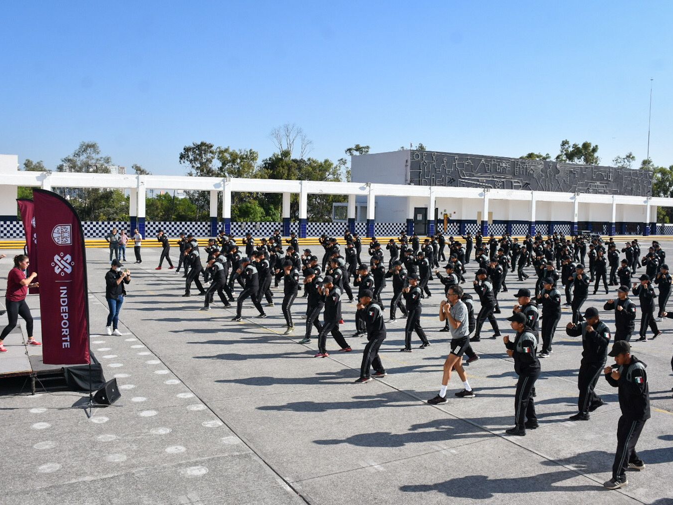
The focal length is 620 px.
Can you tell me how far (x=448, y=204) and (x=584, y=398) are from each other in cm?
4345

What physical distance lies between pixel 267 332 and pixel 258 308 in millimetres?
1834

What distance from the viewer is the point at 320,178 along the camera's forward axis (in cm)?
6249

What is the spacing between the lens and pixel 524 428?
7488 mm

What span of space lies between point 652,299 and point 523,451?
8.14m

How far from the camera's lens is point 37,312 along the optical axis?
49.4ft

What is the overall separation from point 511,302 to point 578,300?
18.4 feet

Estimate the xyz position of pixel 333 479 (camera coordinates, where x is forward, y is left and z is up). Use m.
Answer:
(6.18, 0.03, -2.24)

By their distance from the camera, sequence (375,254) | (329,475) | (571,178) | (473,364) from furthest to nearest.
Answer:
(571,178) → (375,254) → (473,364) → (329,475)

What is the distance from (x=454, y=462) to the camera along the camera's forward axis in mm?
6628

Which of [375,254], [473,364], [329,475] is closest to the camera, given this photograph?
[329,475]

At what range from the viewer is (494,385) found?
9.62 m

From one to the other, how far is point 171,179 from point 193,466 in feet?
106

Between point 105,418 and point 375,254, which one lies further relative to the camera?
point 375,254

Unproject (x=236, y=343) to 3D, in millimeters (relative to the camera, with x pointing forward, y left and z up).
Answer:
(12243, 1976, -1798)

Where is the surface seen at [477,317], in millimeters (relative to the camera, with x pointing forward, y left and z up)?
(12299, -2773, -1286)

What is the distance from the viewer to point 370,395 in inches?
354

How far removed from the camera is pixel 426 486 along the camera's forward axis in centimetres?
606

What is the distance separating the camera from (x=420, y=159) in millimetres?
52399

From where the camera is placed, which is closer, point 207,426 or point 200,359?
point 207,426

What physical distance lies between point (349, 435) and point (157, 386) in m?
3.39

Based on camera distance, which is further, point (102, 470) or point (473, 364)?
point (473, 364)

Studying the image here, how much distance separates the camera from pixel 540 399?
8902 mm
